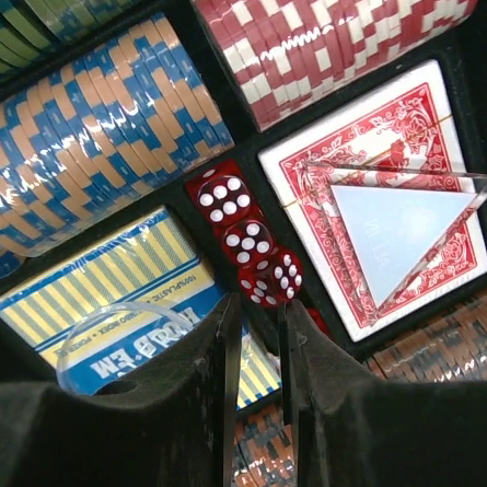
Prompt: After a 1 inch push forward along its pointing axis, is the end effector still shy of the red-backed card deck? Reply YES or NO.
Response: YES

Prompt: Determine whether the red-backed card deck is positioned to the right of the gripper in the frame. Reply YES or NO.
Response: YES

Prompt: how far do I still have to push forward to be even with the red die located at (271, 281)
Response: Around 0.4 inches to go.

